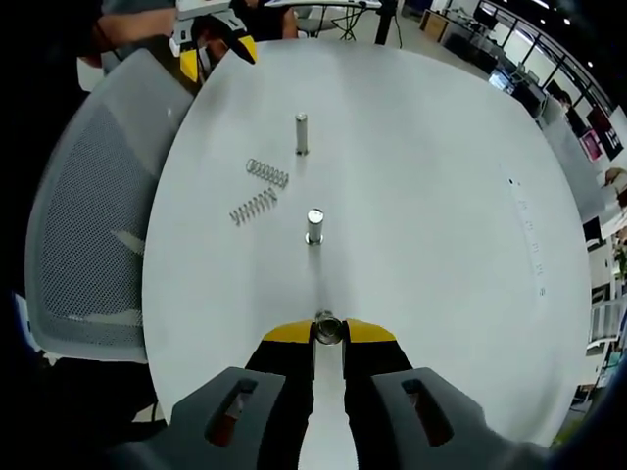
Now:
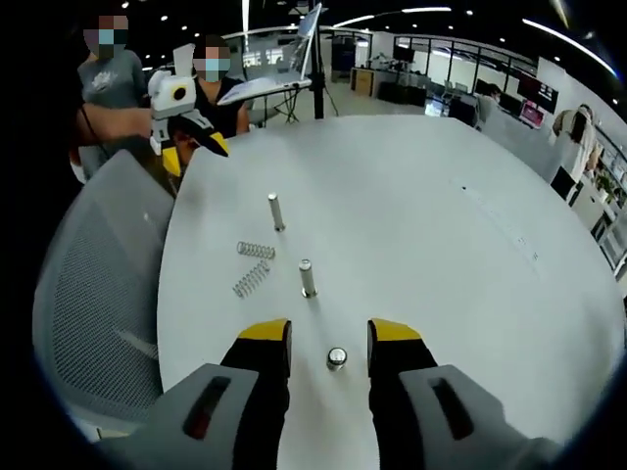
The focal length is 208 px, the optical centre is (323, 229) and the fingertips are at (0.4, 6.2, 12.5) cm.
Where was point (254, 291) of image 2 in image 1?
[253, 219]
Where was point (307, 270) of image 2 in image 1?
[317, 223]
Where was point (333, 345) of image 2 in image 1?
[326, 302]
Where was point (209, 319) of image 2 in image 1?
[198, 244]
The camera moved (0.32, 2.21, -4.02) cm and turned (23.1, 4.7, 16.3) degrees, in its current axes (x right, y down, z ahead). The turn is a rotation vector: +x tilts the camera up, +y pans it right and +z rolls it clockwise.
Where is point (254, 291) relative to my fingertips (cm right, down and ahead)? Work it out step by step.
Match in image 1: (253, 219)
Lens distortion: too large to triangulate
Depth ~ 22.6 cm
Right of the camera ~ -8.0 cm
Down from the camera ~ 7.2 cm
Offset = (right, down, depth) - fingertips = (-8.0, 7.2, 22.6) - (0.4, 6.2, 12.5) = (-8.4, 1.0, 10.1) cm
If I closed now, would that point be between the fingertips? no
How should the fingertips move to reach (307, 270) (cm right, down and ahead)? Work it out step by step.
Match in image 1: (317, 223)
Lens distortion: small
Without the rotation = (317, 223) rotated by (-23.1, -4.7, -16.3) degrees = (310, 315)
Disparity in y = 315 - 270 = 45 px
Pixels from centre = 315 - 229 = 86 px
Depth = (focal length * move down - pixels from centre * move ahead) / disparity = (208 * 2.21 - 86 * (-4.02)) / 45 = (459.68 - (-345.72)) / 45 = 805.4 / 45 = 17.9 cm
Right of the camera = (x - centre x) * depth / focal length = (307 - 323) * 17.9 / 208 = -1.4 cm
Down from the camera = (y - centre y) * depth / focal length = (270 - 229) * 17.9 / 208 = 3.5 cm
Offset = (right, down, depth) - fingertips = (-1.4, 3.5, 17.9) - (0.4, 6.2, 12.5) = (-1.8, -2.7, 5.4) cm
If I closed now, would that point be between the fingertips? no
